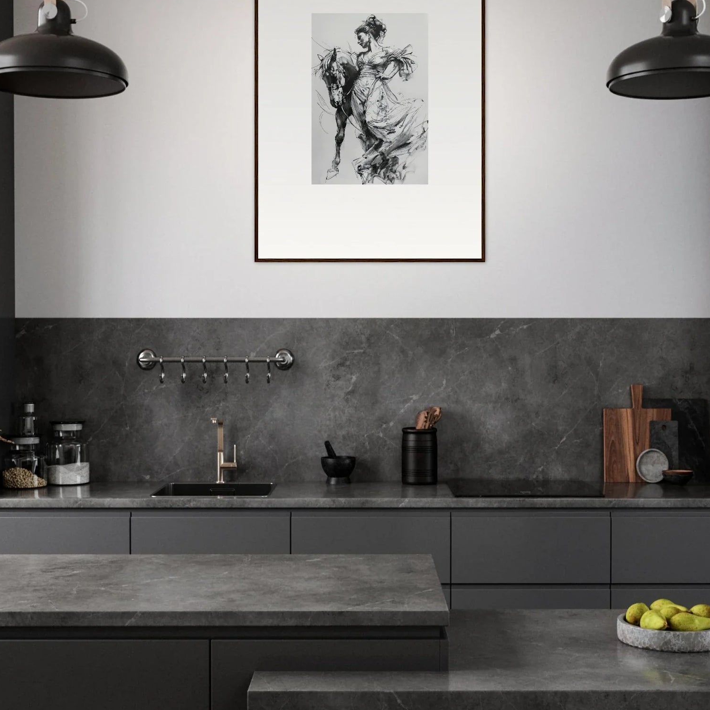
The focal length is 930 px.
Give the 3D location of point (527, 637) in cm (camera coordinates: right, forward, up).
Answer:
(42, 226, -69)

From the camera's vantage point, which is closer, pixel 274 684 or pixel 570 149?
pixel 274 684

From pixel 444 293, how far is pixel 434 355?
307 millimetres

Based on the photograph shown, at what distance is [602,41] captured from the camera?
451cm

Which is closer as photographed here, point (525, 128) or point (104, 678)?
point (104, 678)

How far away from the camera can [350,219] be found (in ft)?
14.8

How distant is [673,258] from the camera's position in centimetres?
450

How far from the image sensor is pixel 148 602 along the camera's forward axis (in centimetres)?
211

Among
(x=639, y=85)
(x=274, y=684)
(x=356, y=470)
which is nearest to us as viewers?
(x=274, y=684)

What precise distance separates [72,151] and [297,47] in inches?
47.3

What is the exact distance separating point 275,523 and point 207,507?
29 cm

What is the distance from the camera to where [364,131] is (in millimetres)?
4539

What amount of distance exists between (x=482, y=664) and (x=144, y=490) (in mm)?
2436

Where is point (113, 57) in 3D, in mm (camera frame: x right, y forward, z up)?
(-635, 2466, 783)

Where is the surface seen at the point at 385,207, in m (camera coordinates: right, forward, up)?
(0.15, 4.52, 0.72)

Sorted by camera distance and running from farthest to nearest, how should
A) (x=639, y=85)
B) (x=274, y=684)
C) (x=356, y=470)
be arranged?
1. (x=356, y=470)
2. (x=639, y=85)
3. (x=274, y=684)

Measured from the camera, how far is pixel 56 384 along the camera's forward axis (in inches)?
179

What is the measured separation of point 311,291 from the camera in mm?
4527

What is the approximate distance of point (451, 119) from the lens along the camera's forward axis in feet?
14.9

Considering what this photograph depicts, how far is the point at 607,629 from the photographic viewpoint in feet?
7.57

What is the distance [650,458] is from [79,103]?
3.27 metres

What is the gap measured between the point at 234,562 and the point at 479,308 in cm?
232
